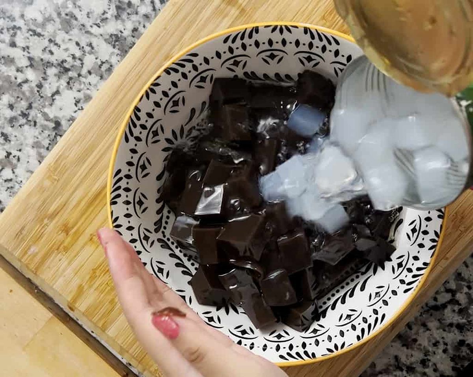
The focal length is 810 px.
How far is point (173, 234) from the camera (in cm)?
42.5
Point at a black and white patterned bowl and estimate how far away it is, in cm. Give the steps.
Location: (181, 125)
Opposite edges: (164, 65), (358, 344)
Size in pixels = sqrt((358 - 164)^2 + (344 - 65)^2) = 340 px
True size: about 17.1 cm
Distance from the camera = focal length * true size / size in pixels = 810 * 17.1 / 340 = 40.7 cm
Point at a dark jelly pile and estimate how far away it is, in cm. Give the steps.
Location: (256, 225)
Opposite edges: (229, 78), (298, 329)
Size in pixels = sqrt((298 - 229)^2 + (329 - 78)^2) = 260 px
True size: about 13.4 cm
Distance from the camera = focal length * true size / size in pixels = 810 * 13.4 / 260 = 41.7 cm
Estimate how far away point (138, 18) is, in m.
0.494
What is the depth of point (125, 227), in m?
0.406
